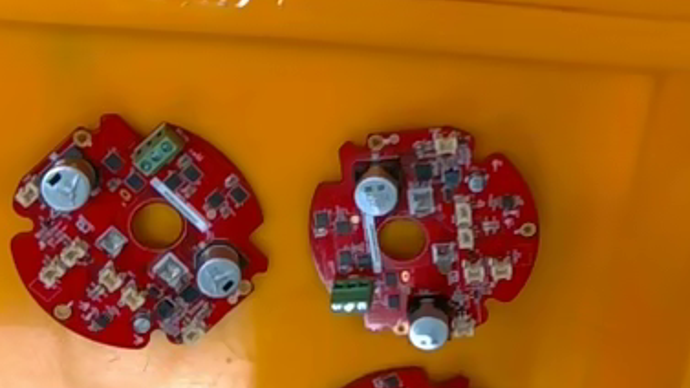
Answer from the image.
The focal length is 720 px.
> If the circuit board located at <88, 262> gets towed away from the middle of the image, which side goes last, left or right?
Right
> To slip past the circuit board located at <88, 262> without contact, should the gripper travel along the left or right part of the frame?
Right
